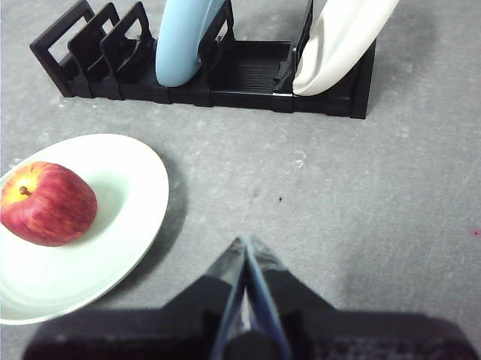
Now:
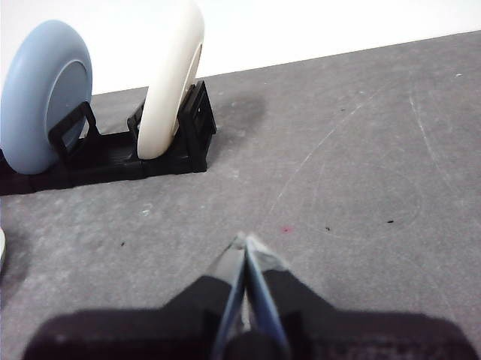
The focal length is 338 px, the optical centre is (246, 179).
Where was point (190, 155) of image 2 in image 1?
[353, 99]
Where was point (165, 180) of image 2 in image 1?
[316, 121]
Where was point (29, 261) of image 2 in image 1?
[186, 195]
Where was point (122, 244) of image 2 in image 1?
[280, 199]
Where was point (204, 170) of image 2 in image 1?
[363, 117]
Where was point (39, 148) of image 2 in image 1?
[189, 66]
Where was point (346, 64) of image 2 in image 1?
out of view
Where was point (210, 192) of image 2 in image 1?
[374, 152]
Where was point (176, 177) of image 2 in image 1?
[330, 120]
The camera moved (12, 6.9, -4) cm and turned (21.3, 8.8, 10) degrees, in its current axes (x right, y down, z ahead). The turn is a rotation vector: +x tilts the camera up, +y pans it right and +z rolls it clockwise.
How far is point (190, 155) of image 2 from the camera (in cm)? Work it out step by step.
In image 1: (353, 99)
Lens distortion: small
Without the rotation = (353, 99) rotated by (-21.3, -8.8, -10) degrees = (292, 215)
Parallax in x = 292 - 190 = 102 px
Pixels from centre = 292 - 246 = 46 px
Depth = (focal length * move right - pixels from centre * move ahead) / parallax = (338 * 12 - 46 * (-4)) / 102 = (4056 - (-184)) / 102 = 4240 / 102 = 41.6 cm
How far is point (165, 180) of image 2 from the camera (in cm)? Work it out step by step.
In image 1: (316, 121)
Lens distortion: small
Without the rotation = (316, 121) rotated by (-21.3, -8.8, -10) degrees = (263, 241)
Parallax in x = 263 - 165 = 98 px
Pixels from centre = 263 - 246 = 17 px
Depth = (focal length * move right - pixels from centre * move ahead) / parallax = (338 * 12 - 17 * (-4)) / 98 = (4056 - (-68)) / 98 = 4124 / 98 = 42.1 cm
